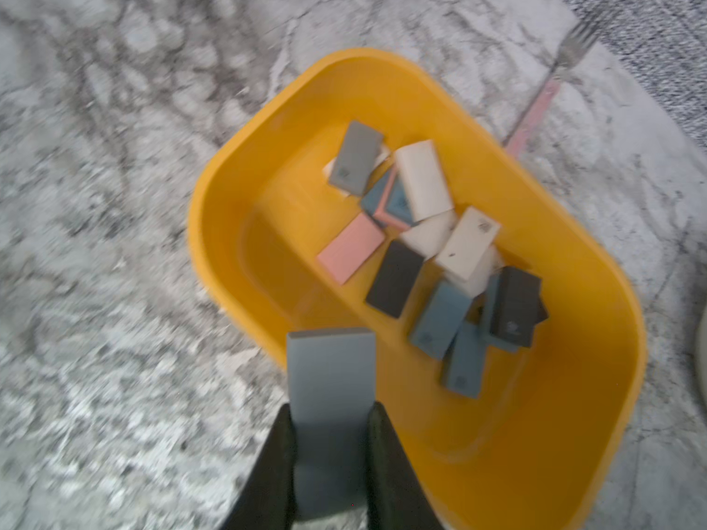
(1) check: width of the dark grey eraser @ (354, 163) < 2.4 in?
Solution: Yes.
(2) How much does the dark grey eraser @ (354, 163) measure along its longest side? Round it.
Solution: ~2 in.
(3) Of the dark grey eraser @ (354, 163) and the pink-handled fork, which one is farther from the camera?
Solution: The pink-handled fork.
